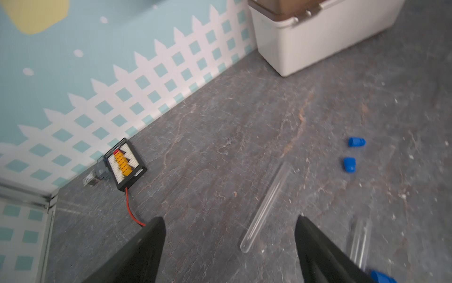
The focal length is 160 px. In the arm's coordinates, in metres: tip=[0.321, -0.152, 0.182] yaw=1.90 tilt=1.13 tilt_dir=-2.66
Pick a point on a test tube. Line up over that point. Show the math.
Test tube: at (259, 219)
Spot straight below the gripper: (266, 247)
Gap right in the image: about -0.005 m
Gap up in the image: about 0.035 m
Image right, in the arm's axes = (cos(yaw), sin(yaw)) = (cos(1.90), sin(1.90)) = (-0.323, 0.946)
Image up, in the arm's axes = (-sin(yaw), cos(yaw)) = (-0.946, -0.323)
Move = gap right * image right + gap up * image up = -0.005 * (-0.323, 0.946) + 0.035 * (-0.946, -0.323) = (-0.031, -0.016) m
New position = tip + move = (0.321, -0.152) + (-0.031, -0.016) = (0.290, -0.168) m
Length of the move = sqrt((-0.031)^2 + (-0.016)^2) = 0.035 m
Lined up before moving (within 0.02 m)? 0.035 >= 0.02, so no
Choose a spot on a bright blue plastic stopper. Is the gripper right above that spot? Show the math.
Bright blue plastic stopper: at (355, 142)
Spot straight below the gripper: (266, 247)
Gap right in the image: about 0.168 m
Gap up in the image: about 0.134 m
Image right, in the arm's axes = (cos(yaw), sin(yaw)) = (cos(1.90), sin(1.90)) = (-0.323, 0.946)
Image up, in the arm's axes = (-sin(yaw), cos(yaw)) = (-0.946, -0.323)
Move = gap right * image right + gap up * image up = 0.168 * (-0.323, 0.946) + 0.134 * (-0.946, -0.323) = (-0.181, 0.116) m
New position = tip + move = (0.321, -0.152) + (-0.181, 0.116) = (0.140, -0.036) m
Length of the move = sqrt((-0.181)^2 + 0.116^2) = 0.215 m
Lined up (within 0.02 m)? 0.215 >= 0.02, so no
